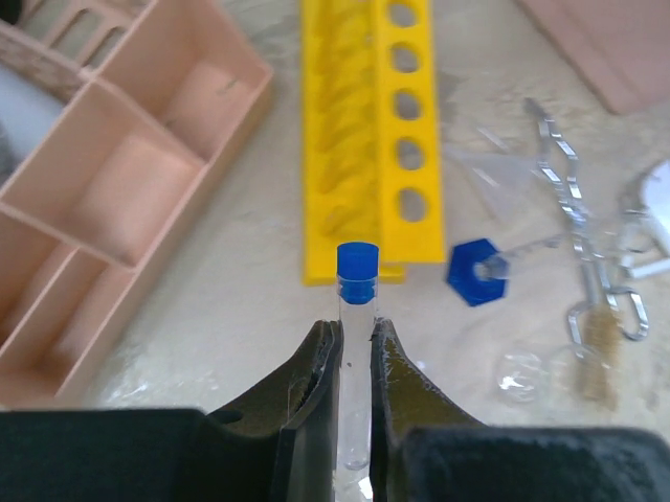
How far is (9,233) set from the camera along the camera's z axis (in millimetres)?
254

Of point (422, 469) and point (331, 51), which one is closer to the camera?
point (422, 469)

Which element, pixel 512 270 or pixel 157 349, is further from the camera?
pixel 512 270

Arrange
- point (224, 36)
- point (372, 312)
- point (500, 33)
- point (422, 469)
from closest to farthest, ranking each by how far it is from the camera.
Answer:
point (422, 469) → point (372, 312) → point (224, 36) → point (500, 33)

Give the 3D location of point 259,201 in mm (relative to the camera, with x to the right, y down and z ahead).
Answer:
(-55, -37, 342)

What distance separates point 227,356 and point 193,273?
6.3 cm

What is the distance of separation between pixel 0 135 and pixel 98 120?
7.2 centimetres

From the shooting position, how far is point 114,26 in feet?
1.124

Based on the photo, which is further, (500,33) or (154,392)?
(500,33)

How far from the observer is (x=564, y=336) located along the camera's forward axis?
36.1 centimetres

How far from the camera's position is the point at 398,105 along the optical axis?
0.932ft

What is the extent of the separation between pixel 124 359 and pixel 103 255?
0.081m

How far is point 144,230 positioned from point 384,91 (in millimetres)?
176

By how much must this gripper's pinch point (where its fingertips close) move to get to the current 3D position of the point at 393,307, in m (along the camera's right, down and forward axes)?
(0.038, 0.018, 0.196)

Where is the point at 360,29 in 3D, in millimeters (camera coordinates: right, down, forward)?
(19, -154, 312)

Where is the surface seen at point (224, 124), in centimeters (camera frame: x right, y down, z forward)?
(-8.1, -9.4, 34.5)

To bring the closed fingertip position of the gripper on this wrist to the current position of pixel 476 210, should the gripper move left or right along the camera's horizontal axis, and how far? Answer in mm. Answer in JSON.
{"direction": "right", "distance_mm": 112}

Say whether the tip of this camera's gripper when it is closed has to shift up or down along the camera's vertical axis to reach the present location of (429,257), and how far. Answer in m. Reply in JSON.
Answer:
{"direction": "up", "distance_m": 0.022}

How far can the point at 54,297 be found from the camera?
0.877ft

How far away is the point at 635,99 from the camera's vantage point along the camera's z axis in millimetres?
370

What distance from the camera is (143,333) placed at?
316 millimetres

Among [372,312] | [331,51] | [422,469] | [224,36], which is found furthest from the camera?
[331,51]

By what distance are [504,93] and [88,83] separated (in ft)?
1.045

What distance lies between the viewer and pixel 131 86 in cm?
28.5

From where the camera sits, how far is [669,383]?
369 mm

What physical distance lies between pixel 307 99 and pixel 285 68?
0.125 ft

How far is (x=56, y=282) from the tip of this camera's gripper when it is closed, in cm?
19.5
